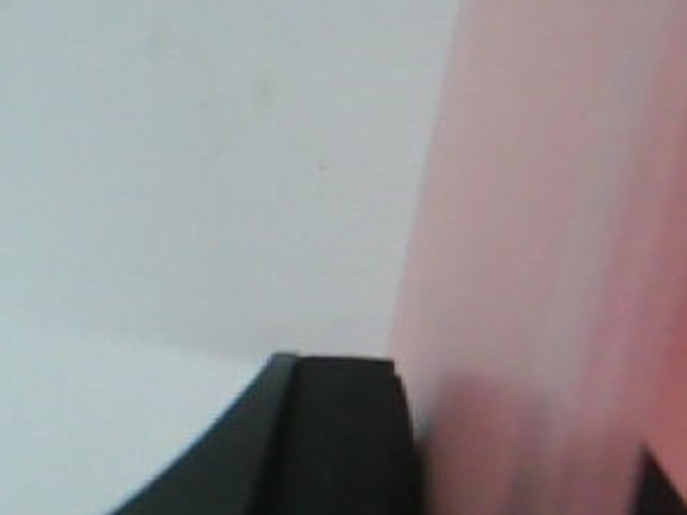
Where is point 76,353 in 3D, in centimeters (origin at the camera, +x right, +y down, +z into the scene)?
(-5.4, 1.9, 24.1)

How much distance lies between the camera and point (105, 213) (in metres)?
0.23

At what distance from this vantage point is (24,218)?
23.3 cm

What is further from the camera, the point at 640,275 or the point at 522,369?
the point at 640,275

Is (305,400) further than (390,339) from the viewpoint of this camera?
No

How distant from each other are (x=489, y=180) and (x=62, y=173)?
0.09 m

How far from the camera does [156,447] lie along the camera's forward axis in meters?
0.25

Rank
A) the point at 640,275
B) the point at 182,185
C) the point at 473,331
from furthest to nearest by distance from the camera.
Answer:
the point at 182,185, the point at 640,275, the point at 473,331

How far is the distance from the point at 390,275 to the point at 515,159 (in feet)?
0.21

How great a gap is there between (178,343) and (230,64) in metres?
0.06

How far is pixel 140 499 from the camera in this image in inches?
3.63

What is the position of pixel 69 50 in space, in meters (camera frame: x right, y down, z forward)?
(-0.052, -0.039, 0.223)

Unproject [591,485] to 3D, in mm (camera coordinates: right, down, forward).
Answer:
(20, 18, 95)

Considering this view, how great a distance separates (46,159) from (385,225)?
6.7 cm

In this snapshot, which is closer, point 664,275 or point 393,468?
point 393,468

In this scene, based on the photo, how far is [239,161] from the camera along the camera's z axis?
0.23 m

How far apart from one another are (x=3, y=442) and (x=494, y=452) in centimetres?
17.2

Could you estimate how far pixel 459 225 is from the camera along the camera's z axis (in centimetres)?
18.6

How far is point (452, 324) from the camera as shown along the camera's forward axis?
16.3 cm

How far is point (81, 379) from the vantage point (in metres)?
0.24

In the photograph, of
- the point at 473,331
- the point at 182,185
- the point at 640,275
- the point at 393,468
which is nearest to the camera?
the point at 393,468

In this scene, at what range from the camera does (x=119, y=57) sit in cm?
22.2

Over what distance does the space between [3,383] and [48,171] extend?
0.05 meters
